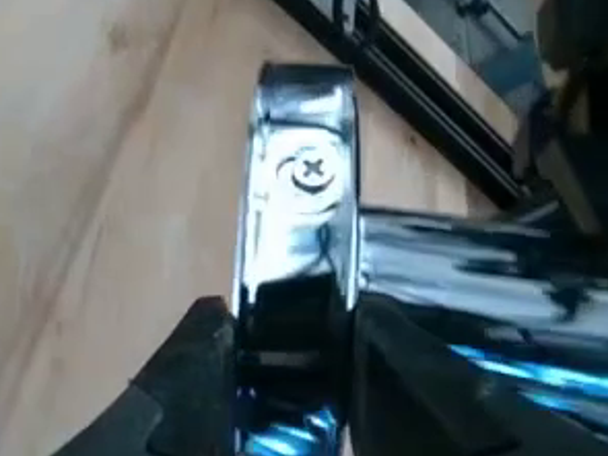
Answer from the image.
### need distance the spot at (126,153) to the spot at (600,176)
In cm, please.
25.0

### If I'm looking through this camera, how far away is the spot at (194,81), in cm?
41.7

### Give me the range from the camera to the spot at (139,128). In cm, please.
36.0

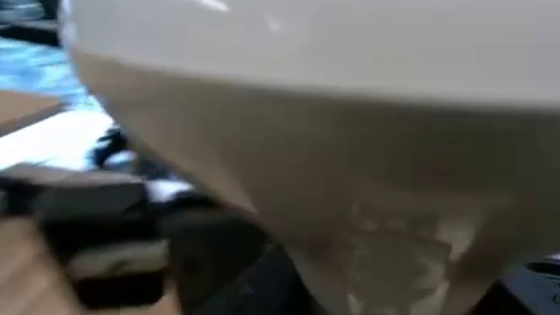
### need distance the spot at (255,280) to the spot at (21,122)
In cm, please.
88.6

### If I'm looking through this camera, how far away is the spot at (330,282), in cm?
6.9

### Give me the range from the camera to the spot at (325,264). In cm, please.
6.7

